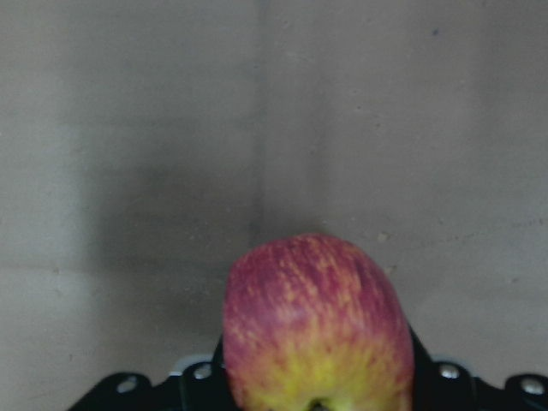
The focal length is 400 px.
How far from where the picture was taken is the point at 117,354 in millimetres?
172

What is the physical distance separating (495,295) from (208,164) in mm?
124

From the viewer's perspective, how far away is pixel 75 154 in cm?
15.6

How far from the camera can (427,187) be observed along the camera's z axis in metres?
0.150

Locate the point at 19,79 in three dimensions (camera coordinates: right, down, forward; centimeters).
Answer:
(-9.8, -4.9, 15.1)

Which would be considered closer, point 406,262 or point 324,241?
point 324,241

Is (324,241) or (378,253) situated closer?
(324,241)

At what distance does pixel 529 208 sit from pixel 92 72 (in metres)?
0.172

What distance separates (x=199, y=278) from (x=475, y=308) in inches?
4.39

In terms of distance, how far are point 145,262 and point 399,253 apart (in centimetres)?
10.2

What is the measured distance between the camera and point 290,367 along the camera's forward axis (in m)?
0.096

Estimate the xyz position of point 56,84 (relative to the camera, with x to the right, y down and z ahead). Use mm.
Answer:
(-84, -47, 151)

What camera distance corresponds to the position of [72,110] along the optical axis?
0.152 m

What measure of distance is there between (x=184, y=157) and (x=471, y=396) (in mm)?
121

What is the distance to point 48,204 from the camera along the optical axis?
0.161 m

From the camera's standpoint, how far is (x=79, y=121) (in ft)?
0.502

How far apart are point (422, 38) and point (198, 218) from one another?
106 millimetres

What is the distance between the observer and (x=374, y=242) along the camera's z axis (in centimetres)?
15.5

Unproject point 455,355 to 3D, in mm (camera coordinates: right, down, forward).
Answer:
(74, 61, 163)

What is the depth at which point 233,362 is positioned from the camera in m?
0.102

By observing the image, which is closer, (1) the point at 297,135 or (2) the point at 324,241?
(2) the point at 324,241
